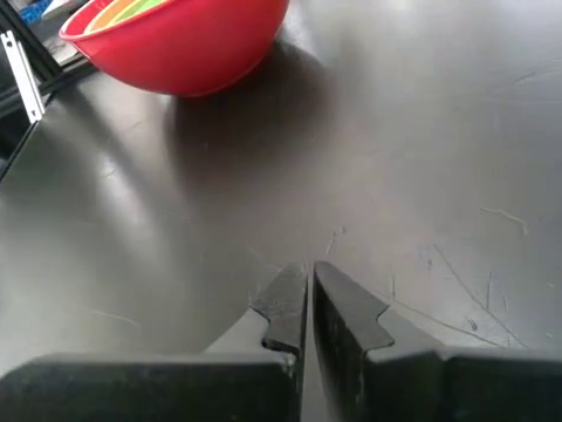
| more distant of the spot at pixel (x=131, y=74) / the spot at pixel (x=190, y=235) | The spot at pixel (x=131, y=74) |
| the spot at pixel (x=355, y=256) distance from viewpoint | 18.3 cm |
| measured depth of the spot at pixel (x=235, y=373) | 3.4 cm |
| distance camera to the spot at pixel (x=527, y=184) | 17.8 cm |
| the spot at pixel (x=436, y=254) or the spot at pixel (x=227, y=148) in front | The spot at pixel (x=436, y=254) |
